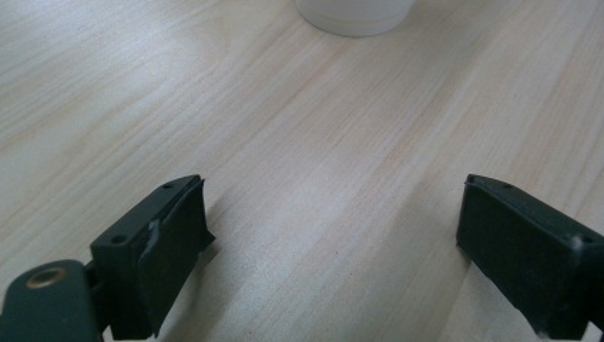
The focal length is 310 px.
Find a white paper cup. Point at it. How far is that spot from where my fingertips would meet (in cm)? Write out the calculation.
Where the fingertips would meet: pixel (328, 191), depth ≈ 11.4 cm
White paper cup: pixel (355, 17), depth ≈ 14.2 cm
Ahead = object depth − fingertip depth = 14.2 − 11.4 = 2.8 cm
Right of the fingertips ≈ 1.5 cm
Down from the fingertips ≈ -7.8 cm
Straight-line distance = √(ahead² + right² + down²) = √(2.8² + 1.5² + (-7.8)²) = 8.4 cm
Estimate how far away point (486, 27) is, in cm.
15.6
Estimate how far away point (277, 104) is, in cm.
13.3
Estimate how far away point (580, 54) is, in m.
0.146
